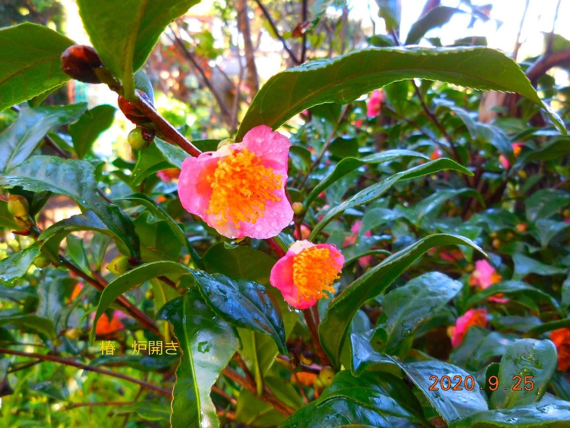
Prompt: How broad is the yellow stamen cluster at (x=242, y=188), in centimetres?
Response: 2.5

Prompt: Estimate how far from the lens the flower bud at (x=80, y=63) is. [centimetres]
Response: 14.5

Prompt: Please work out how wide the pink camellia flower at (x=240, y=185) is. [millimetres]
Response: 39

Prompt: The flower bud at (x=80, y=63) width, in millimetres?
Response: 10

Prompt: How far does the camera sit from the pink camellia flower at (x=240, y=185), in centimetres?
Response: 18.6

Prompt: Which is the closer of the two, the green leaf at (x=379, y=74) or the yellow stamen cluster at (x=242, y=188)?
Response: green leaf

